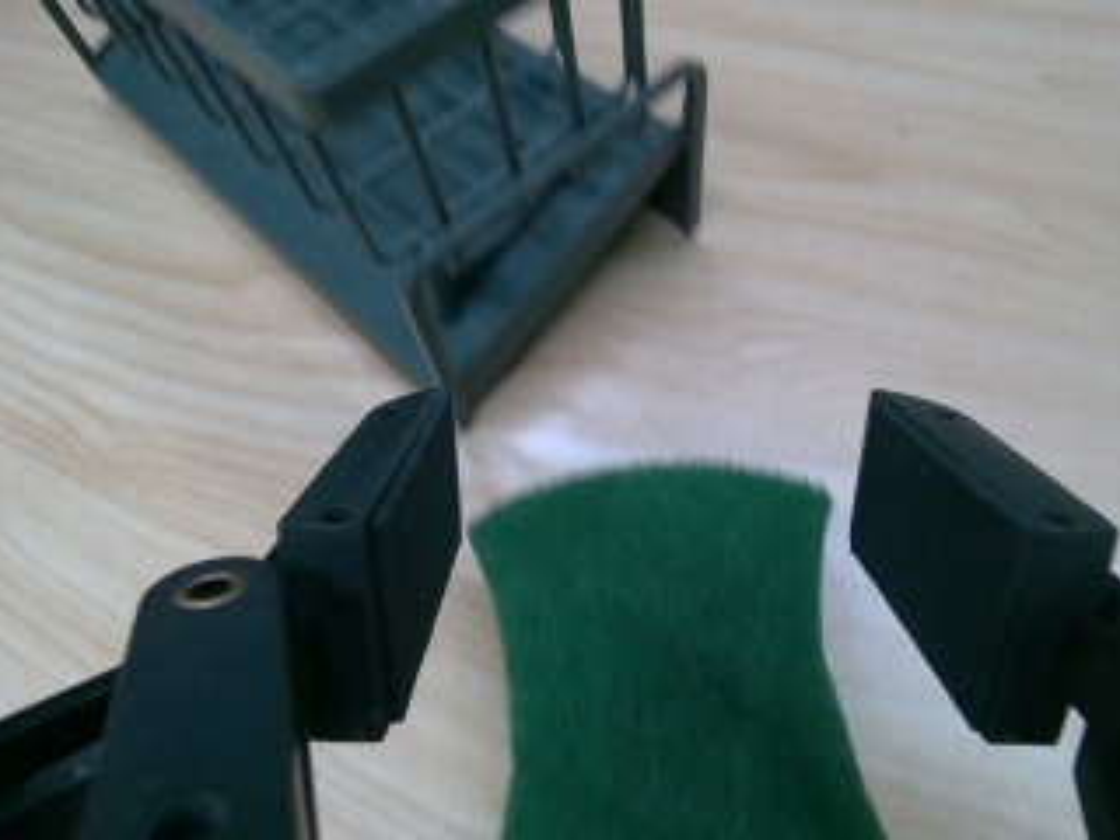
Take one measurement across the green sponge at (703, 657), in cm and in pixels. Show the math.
True size ≈ 5.7 cm
Edge pixels: (513, 679), (819, 645)
Size in the image = √((819 - 513)² + (679 - 645)²) = 308 px
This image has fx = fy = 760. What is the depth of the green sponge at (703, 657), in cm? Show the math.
Distance from the camera = focal length · true size / size in the image = 760 · 5.7 / 308 = 14.1 cm
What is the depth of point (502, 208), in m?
0.157
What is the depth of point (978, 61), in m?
0.254
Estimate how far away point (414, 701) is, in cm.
16.8
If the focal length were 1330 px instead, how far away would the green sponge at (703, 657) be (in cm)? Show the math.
Distance from the camera = focal length · true size / size in the image = 1330 · 5.7 / 308 = 24.6 cm
